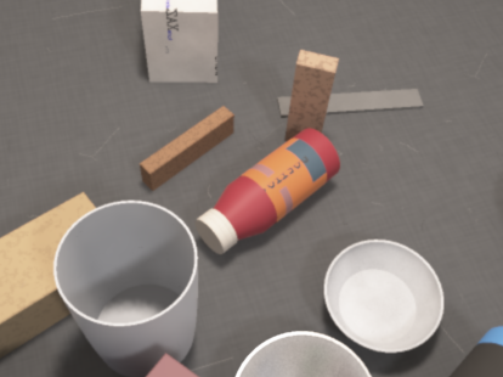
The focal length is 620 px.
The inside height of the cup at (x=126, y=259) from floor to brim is 100 mm.
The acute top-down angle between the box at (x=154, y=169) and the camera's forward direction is 41 degrees.
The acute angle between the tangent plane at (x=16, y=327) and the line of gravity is 0 degrees.
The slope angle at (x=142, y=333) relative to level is 89 degrees.
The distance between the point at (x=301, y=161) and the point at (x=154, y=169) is 108 mm.
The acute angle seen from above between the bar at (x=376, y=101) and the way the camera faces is 78 degrees.
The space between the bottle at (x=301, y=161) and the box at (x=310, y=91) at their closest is 8 mm.
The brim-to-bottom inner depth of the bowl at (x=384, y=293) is 20 mm.
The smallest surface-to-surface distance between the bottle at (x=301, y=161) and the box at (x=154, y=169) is 46 mm.
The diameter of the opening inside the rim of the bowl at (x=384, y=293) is 79 mm.
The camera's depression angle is 57 degrees.
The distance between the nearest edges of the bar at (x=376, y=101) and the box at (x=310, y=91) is 11 mm.
